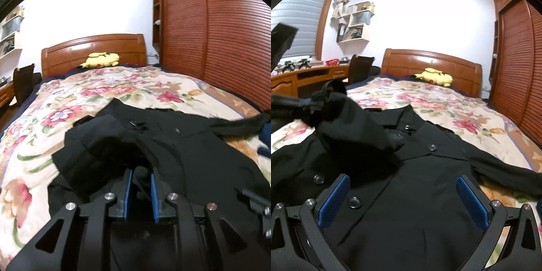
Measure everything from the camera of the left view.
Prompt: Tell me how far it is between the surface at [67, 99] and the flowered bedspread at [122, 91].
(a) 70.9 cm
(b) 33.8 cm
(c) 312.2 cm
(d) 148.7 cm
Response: (b)

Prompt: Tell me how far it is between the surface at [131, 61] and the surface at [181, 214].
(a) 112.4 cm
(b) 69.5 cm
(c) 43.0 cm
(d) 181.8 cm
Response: (d)

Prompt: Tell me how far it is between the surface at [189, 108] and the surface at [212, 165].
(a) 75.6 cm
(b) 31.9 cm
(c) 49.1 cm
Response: (b)

